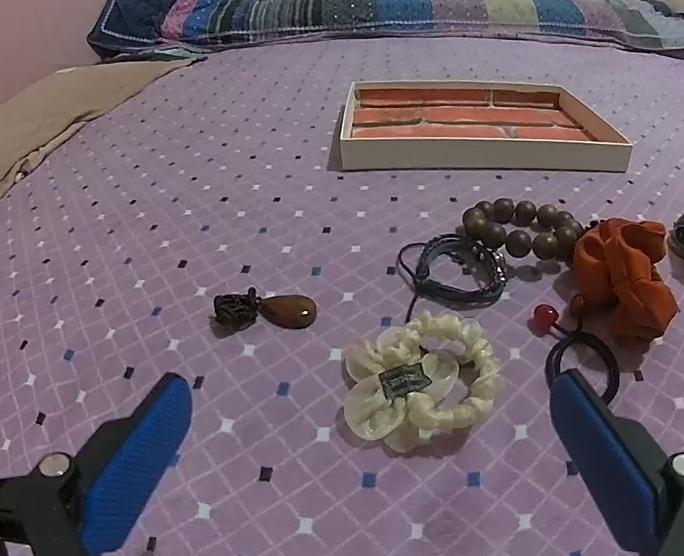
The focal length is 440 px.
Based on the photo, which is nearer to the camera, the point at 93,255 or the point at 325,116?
the point at 93,255

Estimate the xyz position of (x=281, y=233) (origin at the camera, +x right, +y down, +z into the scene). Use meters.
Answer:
(-0.050, -0.036, 0.357)

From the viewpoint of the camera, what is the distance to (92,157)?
1.840 feet

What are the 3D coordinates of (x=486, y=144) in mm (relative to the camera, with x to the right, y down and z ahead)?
(147, -135, 415)

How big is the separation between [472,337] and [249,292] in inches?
5.53

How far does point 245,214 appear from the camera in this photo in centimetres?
38.3

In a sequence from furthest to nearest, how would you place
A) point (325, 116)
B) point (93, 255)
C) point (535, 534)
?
point (325, 116) → point (93, 255) → point (535, 534)

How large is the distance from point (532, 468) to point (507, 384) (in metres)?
0.052

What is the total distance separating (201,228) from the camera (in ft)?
1.214

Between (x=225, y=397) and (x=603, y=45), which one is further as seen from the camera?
(x=603, y=45)

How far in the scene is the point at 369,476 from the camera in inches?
8.00

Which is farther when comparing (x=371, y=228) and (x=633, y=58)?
(x=633, y=58)

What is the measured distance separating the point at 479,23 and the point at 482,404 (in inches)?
47.91

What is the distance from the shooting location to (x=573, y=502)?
0.176 m

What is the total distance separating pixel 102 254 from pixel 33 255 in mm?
96

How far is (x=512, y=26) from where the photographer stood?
105.7 centimetres

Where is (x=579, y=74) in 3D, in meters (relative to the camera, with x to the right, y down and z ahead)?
(0.498, -0.422, 0.751)

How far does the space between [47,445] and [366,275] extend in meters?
0.245

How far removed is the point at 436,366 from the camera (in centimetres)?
23.8

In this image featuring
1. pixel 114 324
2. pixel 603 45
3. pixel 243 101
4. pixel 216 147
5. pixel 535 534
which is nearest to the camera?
pixel 535 534

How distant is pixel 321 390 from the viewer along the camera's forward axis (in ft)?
0.787

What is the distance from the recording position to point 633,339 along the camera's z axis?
238 millimetres

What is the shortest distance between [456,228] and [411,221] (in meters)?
0.038
